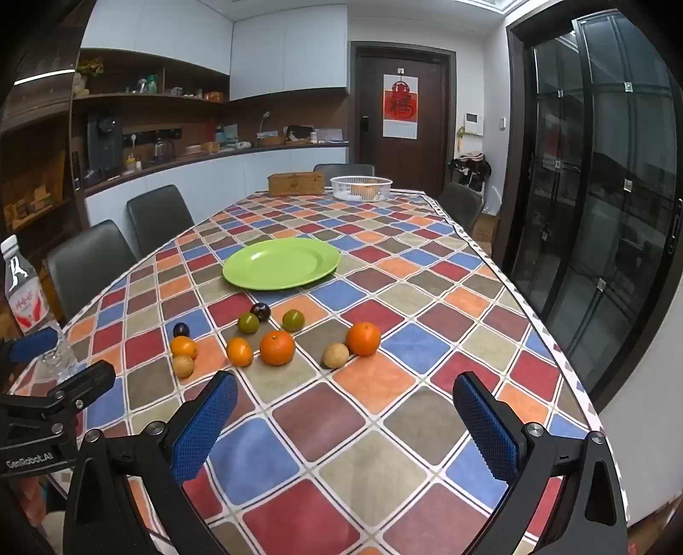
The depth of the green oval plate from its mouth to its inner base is 0.015 metres.
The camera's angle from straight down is 61 deg.
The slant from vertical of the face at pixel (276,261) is 88 deg.
